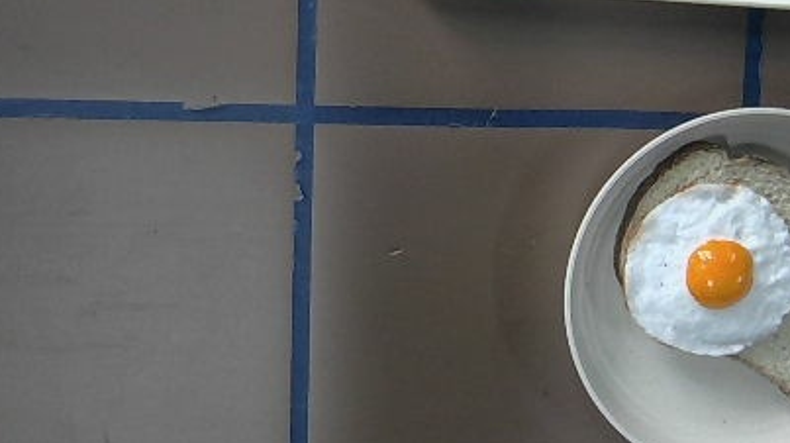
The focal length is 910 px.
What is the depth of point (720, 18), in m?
0.488
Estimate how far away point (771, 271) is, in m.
0.474
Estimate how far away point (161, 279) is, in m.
0.491
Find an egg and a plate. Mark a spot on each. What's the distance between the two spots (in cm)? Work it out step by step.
Egg: at (712, 275), depth ≈ 46.6 cm
Plate: at (704, 416), depth ≈ 50.5 cm
Gap in the image plane ≈ 8.3 cm
Depth gap = 50.5 − 46.6 = 3.9 cm
Total distance = √(gap in the image plane² + depth gap²) = √(8.3² + 3.9²) = 9.2 cm
